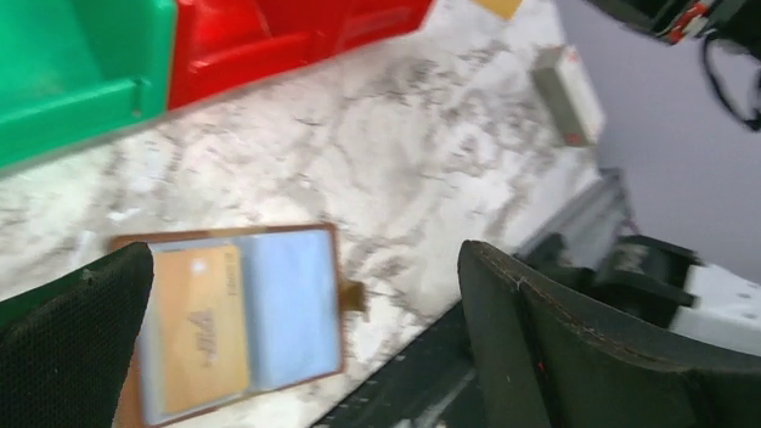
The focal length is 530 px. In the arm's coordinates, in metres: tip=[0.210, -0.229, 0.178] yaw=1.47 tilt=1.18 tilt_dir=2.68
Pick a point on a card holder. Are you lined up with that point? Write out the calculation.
Card holder: at (252, 298)
Spot straight below the gripper: (101, 264)
Gap right in the image ≈ 0.087 m
Gap up in the image ≈ -0.019 m
Image right, in the arm's axes = (cos(yaw), sin(yaw)) = (cos(1.47), sin(1.47)) = (0.101, 0.995)
Image up, in the arm's axes = (-sin(yaw), cos(yaw)) = (-0.995, 0.101)
Move = gap right × image right + gap up × image up = 0.087 × (0.101, 0.995) + (-0.019) × (-0.995, 0.101) = (0.028, 0.085) m
Target = tip + move = (0.210, -0.229) + (0.028, 0.085) = (0.238, -0.144) m
Length of the move = √(0.028² + 0.085²) = 0.089 m
Lined up (within 0.02 m)? 0.089 ≥ 0.02, so no
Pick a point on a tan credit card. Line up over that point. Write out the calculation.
Tan credit card: at (198, 277)
Spot straight below the gripper: (101, 264)
Gap right in the image ≈ 0.051 m
Gap up in the image ≈ -0.007 m
Image right, in the arm's axes = (cos(yaw), sin(yaw)) = (cos(1.47), sin(1.47)) = (0.101, 0.995)
Image up, in the arm's axes = (-sin(yaw), cos(yaw)) = (-0.995, 0.101)
Move = gap right × image right + gap up × image up = 0.051 × (0.101, 0.995) + (-0.007) × (-0.995, 0.101) = (0.012, 0.050) m
Target = tip + move = (0.210, -0.229) + (0.012, 0.050) = (0.222, -0.179) m
Length of the move = √(0.012² + 0.050²) = 0.051 m
Lined up before the move (within 0.02 m)? 0.051 ≥ 0.02, so no
